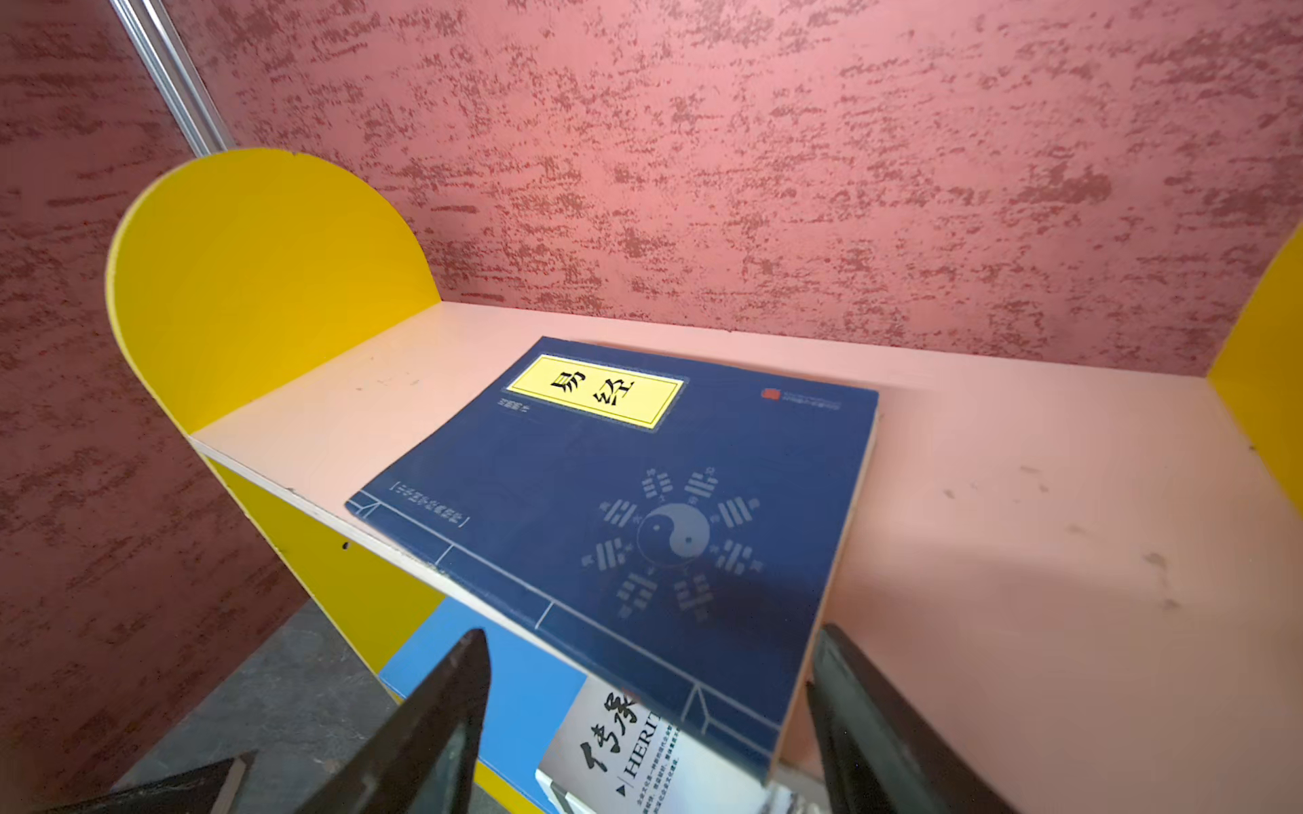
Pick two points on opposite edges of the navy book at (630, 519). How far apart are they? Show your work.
True size ≈ 12.8 cm
Edges: (553, 645), (727, 366)
Size in pixels = √((727 - 553)² + (645 - 366)²) = 329 px
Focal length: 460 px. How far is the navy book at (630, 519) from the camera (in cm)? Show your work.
Depth = focal length · true size / size in pixels = 460 · 12.8 / 329 = 17.9 cm
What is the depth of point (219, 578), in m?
0.63
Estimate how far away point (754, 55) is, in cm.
28.7
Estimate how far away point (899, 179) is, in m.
0.29
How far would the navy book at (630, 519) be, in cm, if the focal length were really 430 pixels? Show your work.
Depth = focal length · true size / size in pixels = 430 · 12.8 / 329 = 16.7 cm
